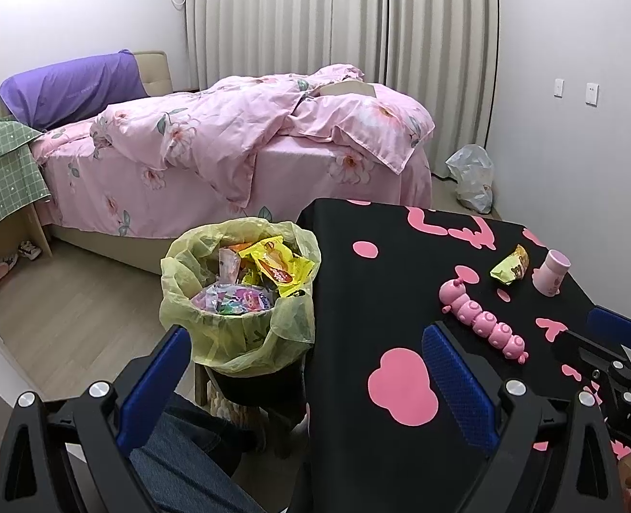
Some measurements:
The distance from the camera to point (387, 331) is 12.3 in.
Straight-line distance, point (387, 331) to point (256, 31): 105.5 in.
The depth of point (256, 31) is 77.4 in.
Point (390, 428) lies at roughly 8.6 in from the camera.
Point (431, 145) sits 85.9 in from the camera.
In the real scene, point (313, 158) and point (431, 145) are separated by 76.0 in, point to point.
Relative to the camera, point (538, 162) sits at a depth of 45.5 in.
